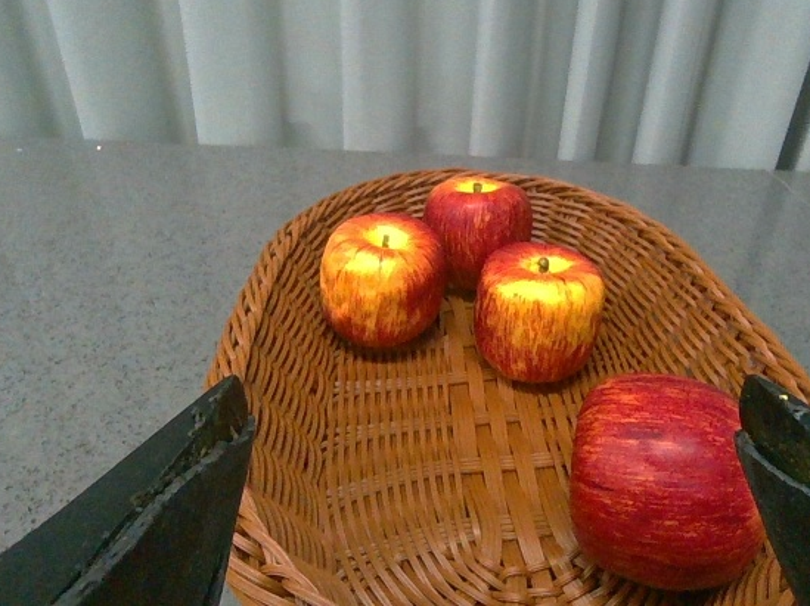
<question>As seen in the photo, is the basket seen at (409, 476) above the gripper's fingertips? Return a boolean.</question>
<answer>False.</answer>
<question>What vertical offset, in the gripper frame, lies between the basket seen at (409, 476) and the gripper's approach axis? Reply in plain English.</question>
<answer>The basket seen at (409, 476) is 5.5 inches down.</answer>
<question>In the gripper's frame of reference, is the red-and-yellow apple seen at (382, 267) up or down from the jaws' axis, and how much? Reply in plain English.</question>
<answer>Move 3.2 inches down.</answer>
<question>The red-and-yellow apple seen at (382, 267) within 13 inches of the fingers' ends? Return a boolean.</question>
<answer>True</answer>
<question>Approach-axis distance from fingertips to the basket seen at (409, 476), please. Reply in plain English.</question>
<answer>Around 3.8 inches forward.</answer>
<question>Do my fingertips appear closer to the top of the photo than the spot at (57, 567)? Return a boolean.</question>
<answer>True.</answer>
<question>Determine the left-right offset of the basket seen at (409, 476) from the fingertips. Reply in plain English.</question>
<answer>0.7 inches left, approximately.</answer>
